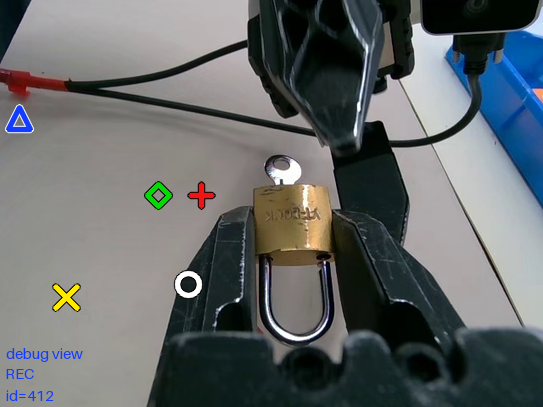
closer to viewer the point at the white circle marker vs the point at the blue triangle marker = point at the white circle marker
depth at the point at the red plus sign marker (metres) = 0.22
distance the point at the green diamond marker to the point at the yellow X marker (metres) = 0.08
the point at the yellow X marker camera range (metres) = 0.16
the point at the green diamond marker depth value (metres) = 0.21
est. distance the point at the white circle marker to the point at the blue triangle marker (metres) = 0.22
